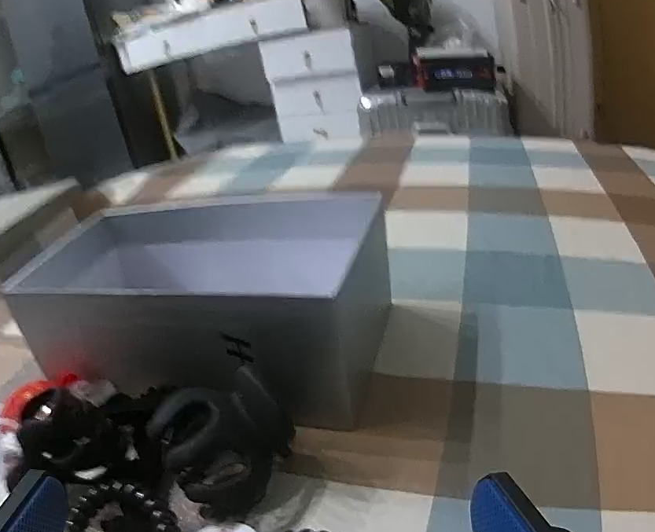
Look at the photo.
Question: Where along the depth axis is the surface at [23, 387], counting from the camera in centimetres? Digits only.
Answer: 23.2

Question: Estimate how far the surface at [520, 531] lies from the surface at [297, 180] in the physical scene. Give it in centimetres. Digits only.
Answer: 44.0

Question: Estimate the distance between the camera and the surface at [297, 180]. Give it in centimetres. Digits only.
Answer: 49.1

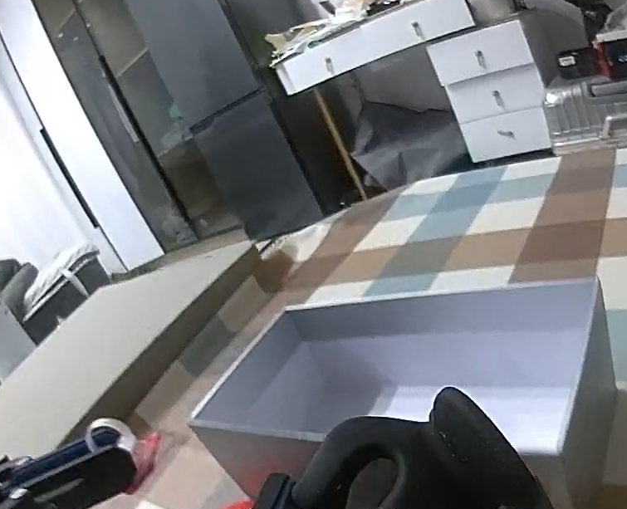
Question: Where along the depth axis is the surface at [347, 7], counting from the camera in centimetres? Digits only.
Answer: 179.3

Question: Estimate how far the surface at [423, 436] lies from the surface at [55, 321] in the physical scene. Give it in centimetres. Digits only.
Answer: 177.9

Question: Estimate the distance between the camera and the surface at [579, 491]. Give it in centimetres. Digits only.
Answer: 14.0

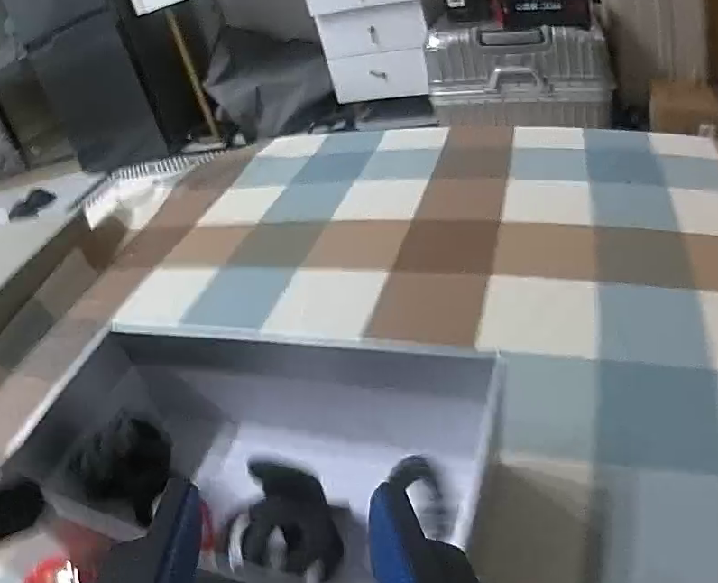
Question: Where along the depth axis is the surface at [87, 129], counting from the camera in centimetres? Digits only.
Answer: 201.7

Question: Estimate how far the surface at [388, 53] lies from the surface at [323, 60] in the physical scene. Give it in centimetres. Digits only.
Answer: 33.8

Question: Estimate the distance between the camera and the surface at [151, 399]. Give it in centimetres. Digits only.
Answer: 27.2

